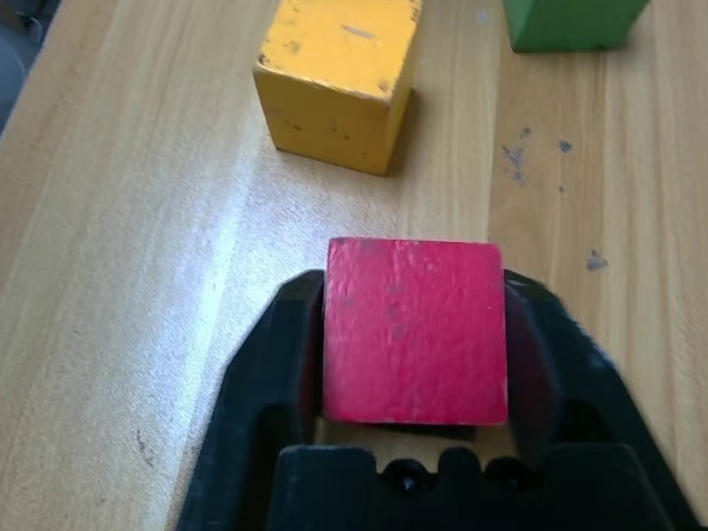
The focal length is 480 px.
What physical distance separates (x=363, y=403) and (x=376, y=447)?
41 millimetres

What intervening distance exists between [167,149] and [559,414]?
0.14 metres

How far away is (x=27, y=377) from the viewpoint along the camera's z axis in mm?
136

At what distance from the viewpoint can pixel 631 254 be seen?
0.15 meters

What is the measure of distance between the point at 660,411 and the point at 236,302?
0.416 ft

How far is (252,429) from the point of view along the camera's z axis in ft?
0.24

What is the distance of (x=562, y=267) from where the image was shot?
0.484ft

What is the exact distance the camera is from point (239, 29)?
17.8cm

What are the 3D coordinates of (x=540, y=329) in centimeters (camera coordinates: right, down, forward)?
(3.7, 1.3, 9.3)

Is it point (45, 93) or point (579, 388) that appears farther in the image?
point (45, 93)

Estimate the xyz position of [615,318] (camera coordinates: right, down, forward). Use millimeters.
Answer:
(79, 16, 142)

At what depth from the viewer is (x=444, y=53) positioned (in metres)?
0.17

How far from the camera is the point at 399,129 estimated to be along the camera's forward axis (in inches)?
6.26

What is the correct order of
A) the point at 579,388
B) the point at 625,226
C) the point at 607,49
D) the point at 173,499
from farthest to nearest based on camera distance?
the point at 607,49 > the point at 625,226 > the point at 173,499 > the point at 579,388

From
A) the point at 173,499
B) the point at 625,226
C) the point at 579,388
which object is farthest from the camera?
the point at 625,226

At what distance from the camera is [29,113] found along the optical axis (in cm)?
16.6

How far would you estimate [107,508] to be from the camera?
125 millimetres

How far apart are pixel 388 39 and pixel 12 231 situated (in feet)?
0.43

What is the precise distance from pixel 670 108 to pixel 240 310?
0.16 metres

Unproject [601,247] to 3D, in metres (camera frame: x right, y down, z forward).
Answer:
(0.079, -0.006, 0.150)

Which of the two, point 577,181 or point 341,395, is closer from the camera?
point 341,395

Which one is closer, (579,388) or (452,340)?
(579,388)

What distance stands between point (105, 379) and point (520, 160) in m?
0.15
